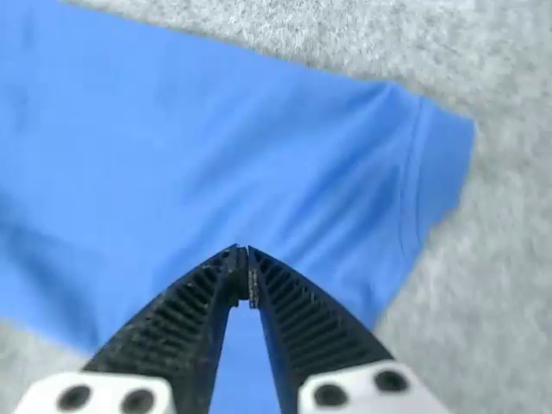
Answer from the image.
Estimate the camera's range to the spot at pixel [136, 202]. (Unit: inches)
Approx. 7.9 in.
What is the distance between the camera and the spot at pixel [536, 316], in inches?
Approx. 7.9 in.
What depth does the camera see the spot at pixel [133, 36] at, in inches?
Approx. 7.3 in.
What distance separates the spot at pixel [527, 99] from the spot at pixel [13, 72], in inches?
Approx. 9.6 in.
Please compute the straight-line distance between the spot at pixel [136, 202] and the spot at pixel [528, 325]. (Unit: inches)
Approx. 8.3 in.
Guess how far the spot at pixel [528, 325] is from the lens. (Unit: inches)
Approx. 8.0 in.
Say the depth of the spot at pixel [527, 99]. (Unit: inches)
Approx. 7.1 in.
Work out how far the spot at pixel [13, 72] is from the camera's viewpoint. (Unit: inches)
Approx. 7.5 in.
